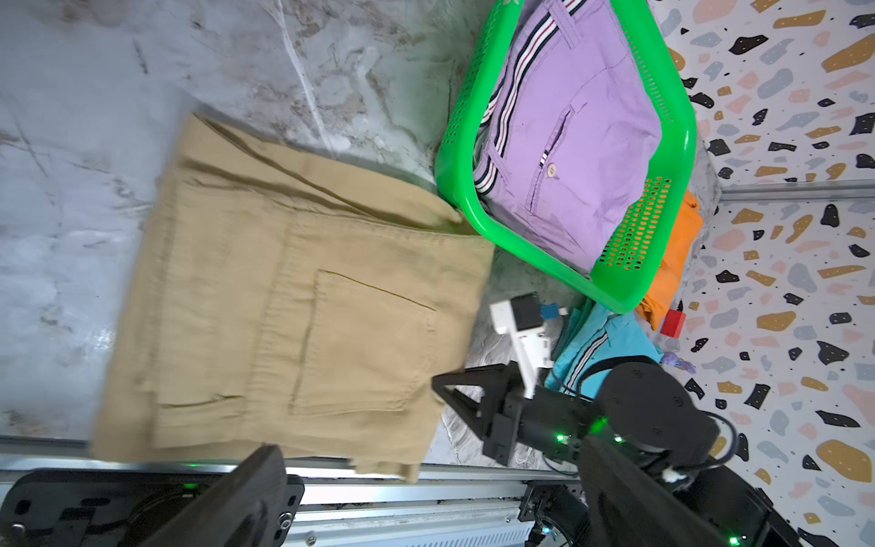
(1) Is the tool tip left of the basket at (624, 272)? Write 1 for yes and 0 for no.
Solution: 1
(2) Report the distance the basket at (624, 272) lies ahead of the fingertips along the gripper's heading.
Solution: Approximately 33.2 cm.
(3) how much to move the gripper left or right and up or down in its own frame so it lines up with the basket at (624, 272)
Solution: 27.4 cm to the right, 10.4 cm down.
